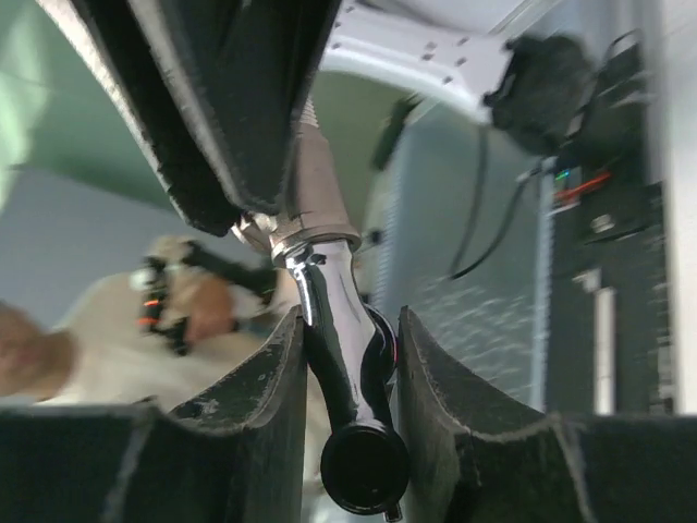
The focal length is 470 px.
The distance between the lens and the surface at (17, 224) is 1756 millimetres.
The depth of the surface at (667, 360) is 349 millimetres.
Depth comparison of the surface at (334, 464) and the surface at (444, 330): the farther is the surface at (444, 330).
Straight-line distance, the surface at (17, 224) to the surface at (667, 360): 2043 millimetres.
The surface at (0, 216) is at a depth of 1749 millimetres.
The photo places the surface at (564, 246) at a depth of 467 millimetres.
